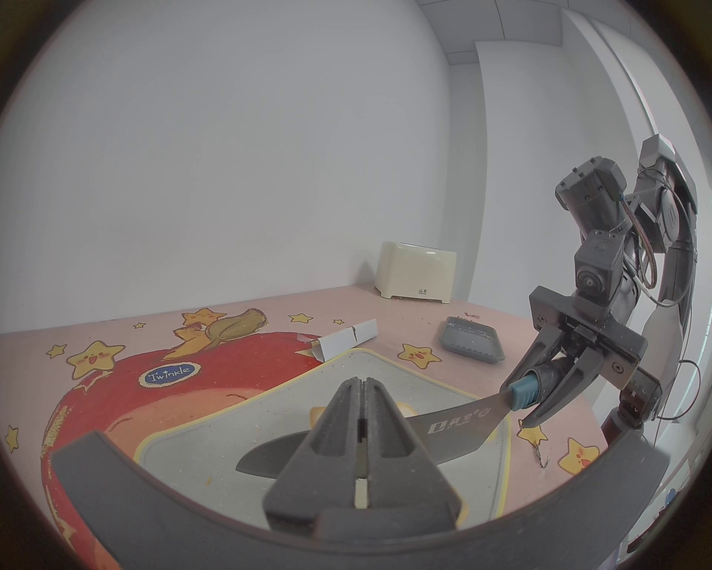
Question: Distance between point 240,280 and the dark plate at pixel 470,337 please
Round it.
Answer: The Euclidean distance from point 240,280 to the dark plate at pixel 470,337 measures 46 cm.

Question: Distance between point 372,155 and point 428,217 please
Round it.
Answer: The Euclidean distance from point 372,155 to point 428,217 measures 55 cm.

Question: Distance between point 223,285 and point 353,225 please
Round it.
Answer: The Euclidean distance from point 223,285 to point 353,225 measures 41 cm.

Question: Distance between point 514,216 and point 346,189 please
Round it.
Answer: The Euclidean distance from point 514,216 to point 346,189 measures 99 cm.

